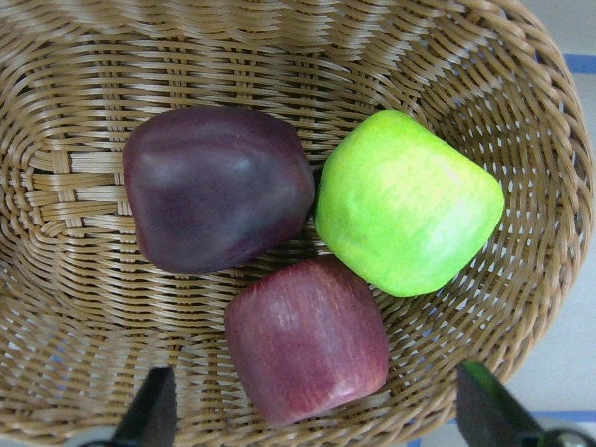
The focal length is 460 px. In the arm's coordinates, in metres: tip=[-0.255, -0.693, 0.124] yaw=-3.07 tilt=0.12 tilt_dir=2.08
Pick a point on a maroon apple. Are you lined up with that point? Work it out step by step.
Maroon apple: at (307, 337)
Spot straight below the gripper: (300, 315)
Offset right in the image ~ 0.002 m
Offset up in the image ~ -0.009 m
Image right, in the arm's axes = (cos(yaw), sin(yaw)) = (cos(-3.07), sin(-3.07)) = (-0.997, -0.072)
Image up, in the arm's axes = (-sin(yaw), cos(yaw)) = (0.072, -0.997)
Move = offset right * image right + offset up * image up = 0.002 * (-0.997, -0.072) + (-0.009) * (0.072, -0.997) = (-0.003, 0.009) m
Goal = tip + move = (-0.255, -0.693) + (-0.003, 0.009) = (-0.258, -0.684) m
Distance to move = sqrt((-0.003)**2 + 0.009**2) = 0.009 m
Lined up (within 0.02 m)? 0.009 < 0.02, so yes
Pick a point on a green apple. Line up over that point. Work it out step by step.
Green apple: at (409, 208)
Spot straight below the gripper: (300, 315)
Offset right in the image ~ 0.045 m
Offset up in the image ~ 0.048 m
Image right, in the arm's axes = (cos(yaw), sin(yaw)) = (cos(-3.07), sin(-3.07)) = (-0.997, -0.072)
Image up, in the arm's axes = (-sin(yaw), cos(yaw)) = (0.072, -0.997)
Move = offset right * image right + offset up * image up = 0.045 * (-0.997, -0.072) + 0.048 * (0.072, -0.997) = (-0.041, -0.051) m
Goal = tip + move = (-0.255, -0.693) + (-0.041, -0.051) = (-0.296, -0.744) m
Distance to move = sqrt((-0.041)**2 + (-0.051)**2) = 0.065 m
Lined up already (within 0.02 m)? 0.065 >= 0.02, so no
